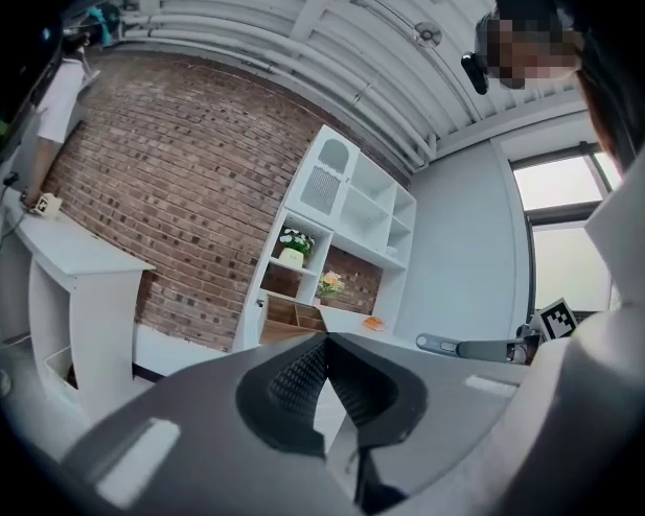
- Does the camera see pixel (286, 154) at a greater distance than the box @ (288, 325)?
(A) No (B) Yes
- B
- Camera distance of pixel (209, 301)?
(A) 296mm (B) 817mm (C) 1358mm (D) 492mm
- B
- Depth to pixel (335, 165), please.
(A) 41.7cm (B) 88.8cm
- B
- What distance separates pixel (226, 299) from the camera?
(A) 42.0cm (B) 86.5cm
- B
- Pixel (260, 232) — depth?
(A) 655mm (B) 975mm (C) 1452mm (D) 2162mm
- B
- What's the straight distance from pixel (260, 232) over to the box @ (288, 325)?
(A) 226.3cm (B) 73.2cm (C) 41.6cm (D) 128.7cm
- B
